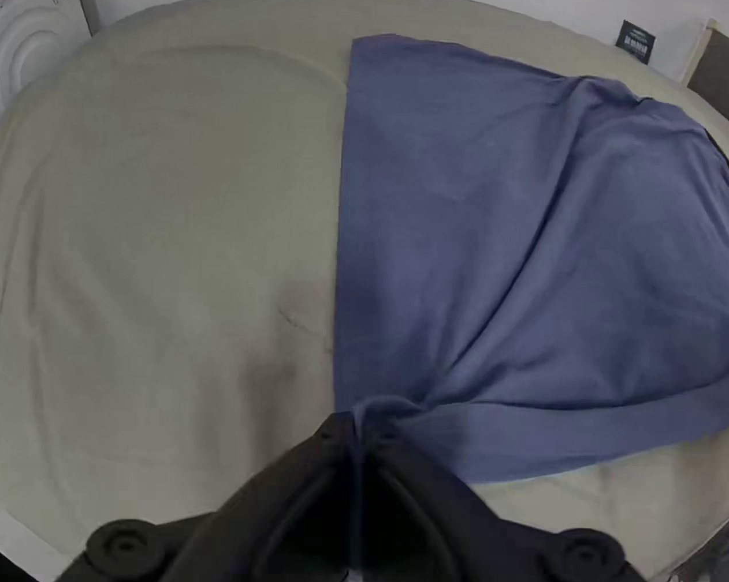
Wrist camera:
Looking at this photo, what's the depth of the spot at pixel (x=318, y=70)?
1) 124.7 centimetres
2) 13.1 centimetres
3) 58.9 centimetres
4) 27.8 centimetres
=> 4
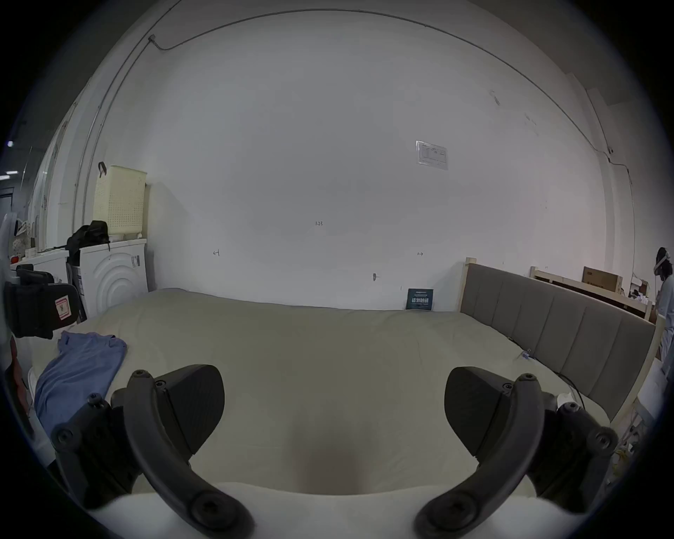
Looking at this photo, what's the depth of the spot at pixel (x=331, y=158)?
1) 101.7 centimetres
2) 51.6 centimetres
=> 1
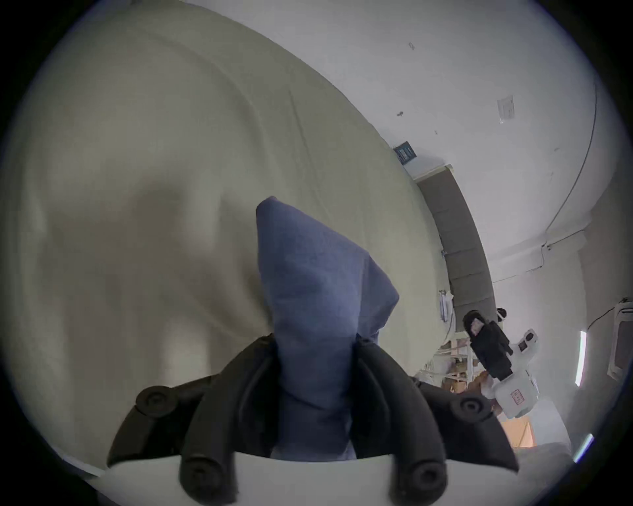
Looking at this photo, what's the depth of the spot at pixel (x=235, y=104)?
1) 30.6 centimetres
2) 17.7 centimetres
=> 2
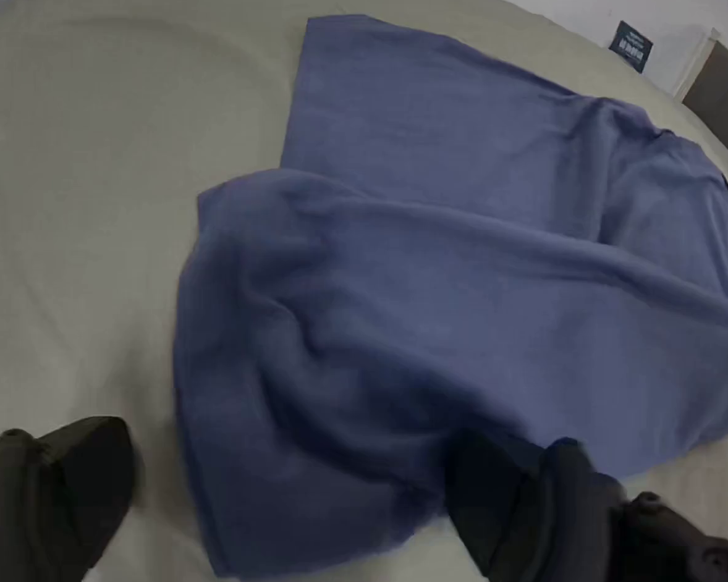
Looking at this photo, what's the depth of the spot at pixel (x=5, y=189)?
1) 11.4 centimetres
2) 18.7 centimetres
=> 1
